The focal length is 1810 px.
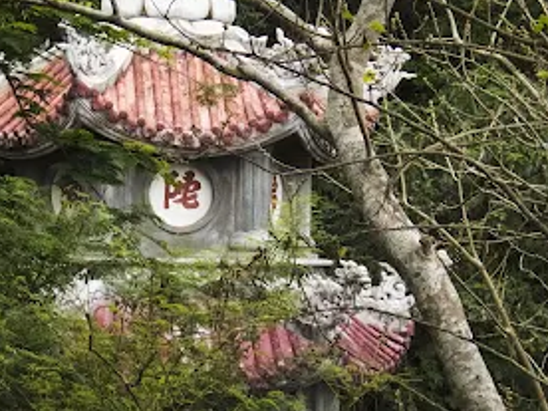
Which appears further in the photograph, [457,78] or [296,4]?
[296,4]

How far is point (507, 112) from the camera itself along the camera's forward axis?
16.5 feet

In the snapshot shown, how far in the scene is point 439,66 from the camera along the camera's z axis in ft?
15.1

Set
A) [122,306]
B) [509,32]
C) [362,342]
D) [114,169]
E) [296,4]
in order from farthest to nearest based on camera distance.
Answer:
[296,4] → [362,342] → [114,169] → [122,306] → [509,32]

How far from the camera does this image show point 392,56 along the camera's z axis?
7425 millimetres

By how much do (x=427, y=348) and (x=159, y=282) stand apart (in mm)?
6465

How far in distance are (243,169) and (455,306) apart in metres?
4.65

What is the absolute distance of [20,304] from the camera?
5712mm

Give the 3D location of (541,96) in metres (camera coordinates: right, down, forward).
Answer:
(0.60, -0.25, 4.10)

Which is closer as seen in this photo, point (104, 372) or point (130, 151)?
point (104, 372)

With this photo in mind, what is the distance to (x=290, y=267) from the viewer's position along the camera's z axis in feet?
15.1

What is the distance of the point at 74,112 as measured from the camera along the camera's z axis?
8136 millimetres

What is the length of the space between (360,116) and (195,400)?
1.02 m

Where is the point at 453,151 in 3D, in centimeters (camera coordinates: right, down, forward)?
(34, -10, 349)

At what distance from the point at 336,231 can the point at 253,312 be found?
6622 mm

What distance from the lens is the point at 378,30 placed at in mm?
3826

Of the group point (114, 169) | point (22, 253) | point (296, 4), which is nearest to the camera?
point (22, 253)

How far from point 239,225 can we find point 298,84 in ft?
3.24

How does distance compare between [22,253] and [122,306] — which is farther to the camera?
[22,253]

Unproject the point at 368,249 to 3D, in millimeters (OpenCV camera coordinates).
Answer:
(591, 274, 11380)

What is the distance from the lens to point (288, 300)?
497 cm

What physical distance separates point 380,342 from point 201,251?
48.4 inches

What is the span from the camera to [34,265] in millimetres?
6045
